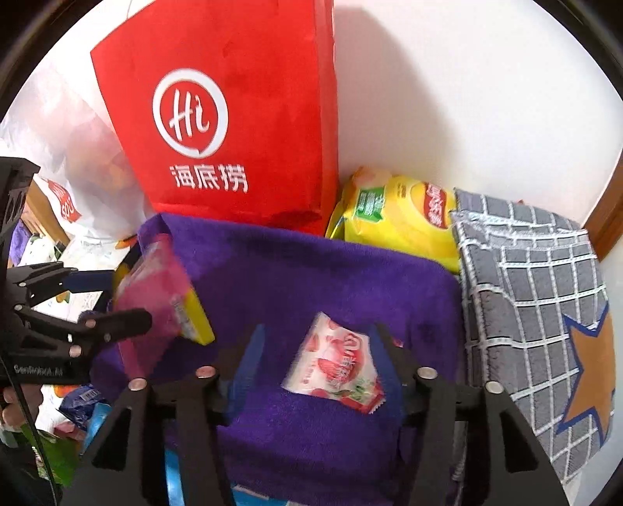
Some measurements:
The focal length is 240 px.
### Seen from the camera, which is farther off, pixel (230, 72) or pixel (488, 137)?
pixel (488, 137)

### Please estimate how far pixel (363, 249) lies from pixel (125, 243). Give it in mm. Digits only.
336

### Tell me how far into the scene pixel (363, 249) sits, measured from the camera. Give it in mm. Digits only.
212

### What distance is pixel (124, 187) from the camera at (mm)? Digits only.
231

